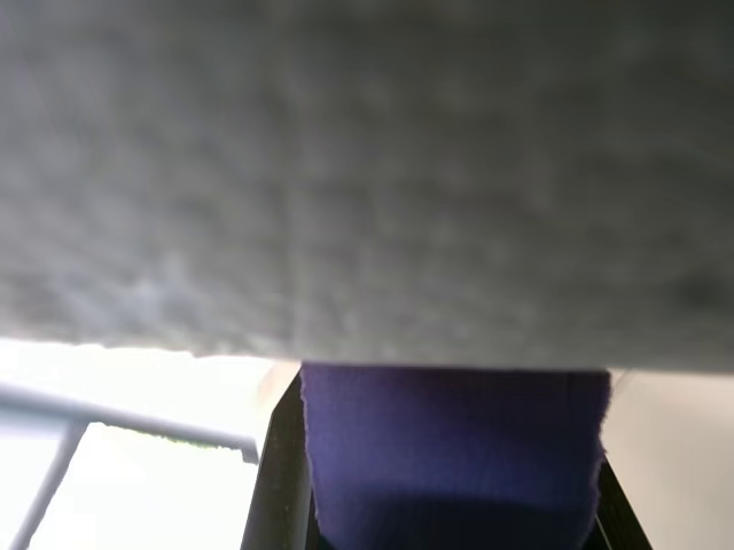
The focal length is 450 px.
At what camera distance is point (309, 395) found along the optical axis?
62 mm

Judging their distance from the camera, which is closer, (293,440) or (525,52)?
(525,52)

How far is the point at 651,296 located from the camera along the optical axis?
51mm

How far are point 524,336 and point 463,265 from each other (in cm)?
1.3

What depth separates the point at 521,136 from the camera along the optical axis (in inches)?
1.73

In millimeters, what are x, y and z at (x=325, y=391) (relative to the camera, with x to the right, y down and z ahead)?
(-5, 15, 61)

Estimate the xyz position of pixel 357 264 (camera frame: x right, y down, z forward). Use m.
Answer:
(-0.001, -0.001, 0.051)

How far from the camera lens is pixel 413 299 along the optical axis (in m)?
0.053

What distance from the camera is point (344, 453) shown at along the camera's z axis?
0.198ft

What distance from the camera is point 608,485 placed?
0.068 m

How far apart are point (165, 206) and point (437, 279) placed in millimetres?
30

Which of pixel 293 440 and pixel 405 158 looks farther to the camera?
pixel 293 440

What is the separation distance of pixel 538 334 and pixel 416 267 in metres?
0.018

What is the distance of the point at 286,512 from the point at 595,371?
0.150 ft

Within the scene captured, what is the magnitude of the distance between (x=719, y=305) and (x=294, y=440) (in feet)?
0.187

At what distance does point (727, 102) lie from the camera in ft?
0.137

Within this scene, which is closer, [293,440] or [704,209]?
[704,209]

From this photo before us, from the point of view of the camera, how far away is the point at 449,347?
0.057 meters

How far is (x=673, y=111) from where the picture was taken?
4.3 centimetres

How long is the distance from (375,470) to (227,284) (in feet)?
0.102

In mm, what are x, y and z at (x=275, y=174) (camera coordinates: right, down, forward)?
(-9, -10, 46)
